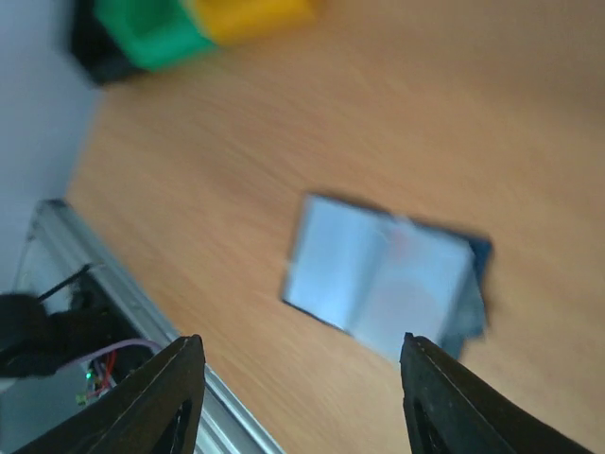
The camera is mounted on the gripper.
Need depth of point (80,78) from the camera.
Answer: Maybe 60.7 cm.
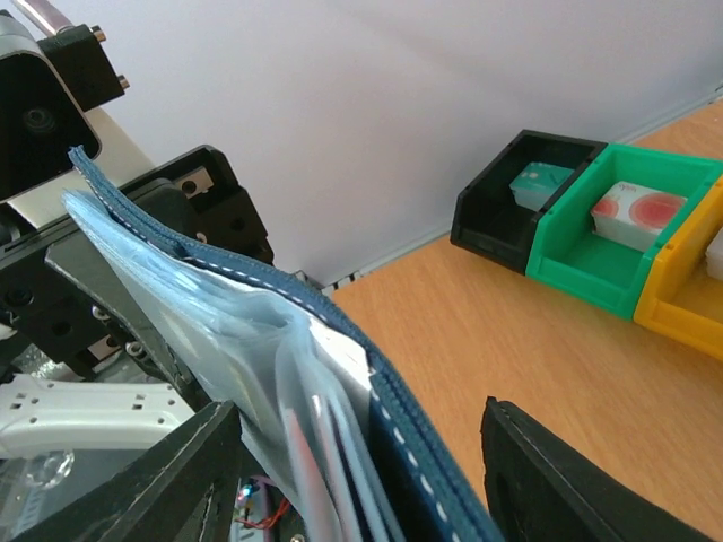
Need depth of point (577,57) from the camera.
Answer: Maybe 59.2 cm.
